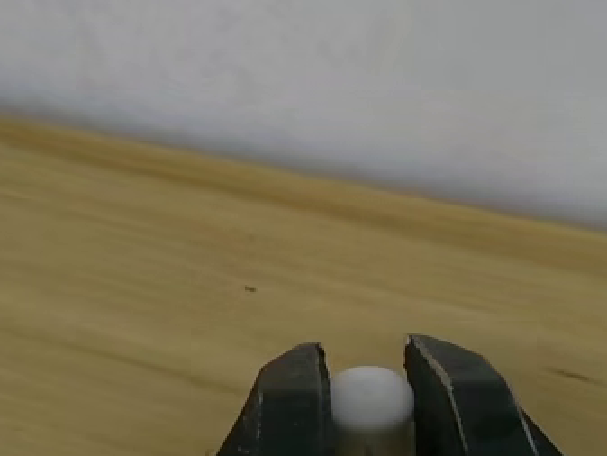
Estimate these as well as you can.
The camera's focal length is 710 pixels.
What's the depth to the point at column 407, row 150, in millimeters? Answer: 179
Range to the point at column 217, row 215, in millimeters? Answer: 169
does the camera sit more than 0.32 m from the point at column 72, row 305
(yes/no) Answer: No.
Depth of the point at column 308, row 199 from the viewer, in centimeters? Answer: 17.3
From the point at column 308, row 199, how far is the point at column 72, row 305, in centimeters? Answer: 6.0
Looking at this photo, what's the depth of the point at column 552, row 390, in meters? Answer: 0.139
